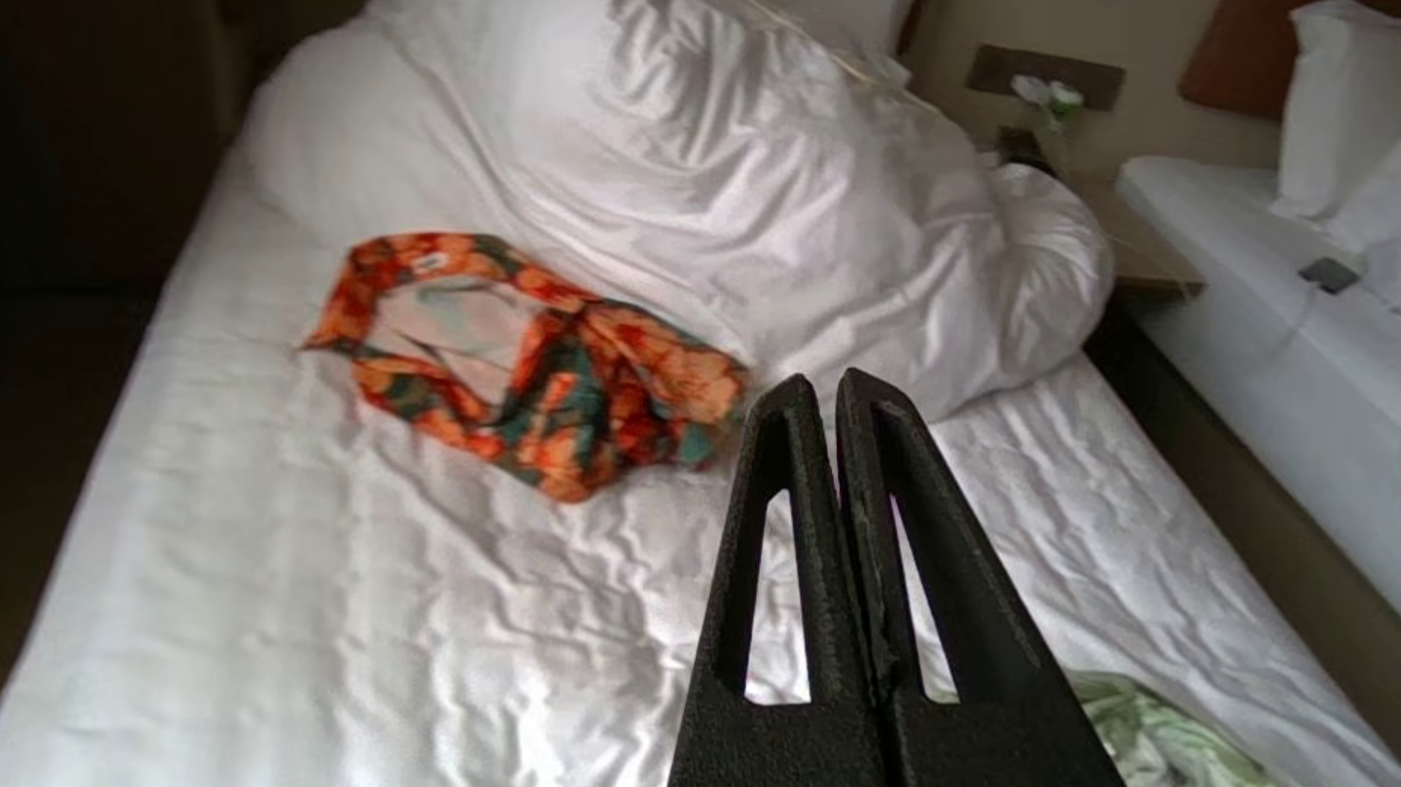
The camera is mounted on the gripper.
Q1. is the orange patterned garment over 500 millimeters wide
(yes/no)
A1. no

Q2. Where along the depth axis is the orange patterned garment, counting from the camera? Answer in mm.
A2. 939

Q3. What is the true length of the orange patterned garment, not its size in pixels? Answer in mm.
A3. 445

